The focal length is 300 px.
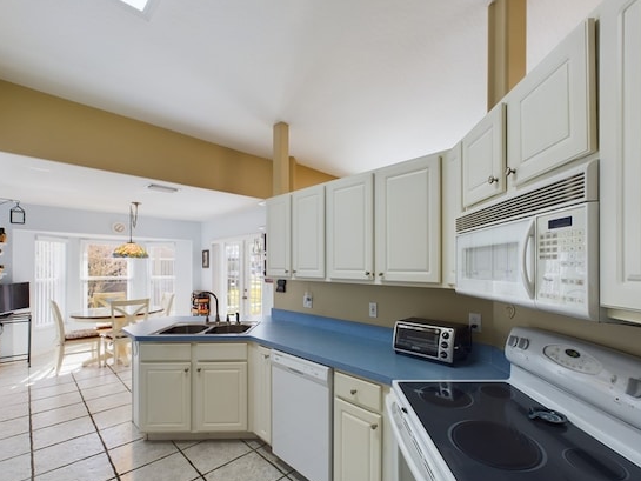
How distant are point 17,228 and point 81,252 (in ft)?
3.12

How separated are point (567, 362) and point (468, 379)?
51 cm

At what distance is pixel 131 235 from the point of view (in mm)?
5545

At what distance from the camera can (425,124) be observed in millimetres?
2981

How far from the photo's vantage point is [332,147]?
366 centimetres

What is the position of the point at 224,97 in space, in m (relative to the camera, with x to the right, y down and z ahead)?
(-0.79, -1.17, 2.57)

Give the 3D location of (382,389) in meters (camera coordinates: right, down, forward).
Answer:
(0.33, 0.79, 1.56)

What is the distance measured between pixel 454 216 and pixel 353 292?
3.85 ft

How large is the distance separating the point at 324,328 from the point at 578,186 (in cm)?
222

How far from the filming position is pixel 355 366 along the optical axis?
5.52ft

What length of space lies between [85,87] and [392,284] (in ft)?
9.09

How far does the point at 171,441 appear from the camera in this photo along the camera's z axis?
2.49m

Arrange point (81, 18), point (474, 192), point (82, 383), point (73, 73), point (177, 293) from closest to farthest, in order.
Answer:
point (474, 192)
point (81, 18)
point (73, 73)
point (82, 383)
point (177, 293)

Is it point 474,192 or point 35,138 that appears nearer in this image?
point 474,192

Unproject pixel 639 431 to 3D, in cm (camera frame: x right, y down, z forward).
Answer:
(93, 56, 83)

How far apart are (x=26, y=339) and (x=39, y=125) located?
3904 mm

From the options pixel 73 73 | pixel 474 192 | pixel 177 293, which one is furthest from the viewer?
pixel 177 293

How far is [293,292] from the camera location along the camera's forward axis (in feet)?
10.2

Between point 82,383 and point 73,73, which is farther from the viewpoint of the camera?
point 82,383

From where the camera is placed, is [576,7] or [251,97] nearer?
[576,7]

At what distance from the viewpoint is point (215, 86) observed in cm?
243

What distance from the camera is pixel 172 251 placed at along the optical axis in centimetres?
651

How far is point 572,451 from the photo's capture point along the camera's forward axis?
908 mm
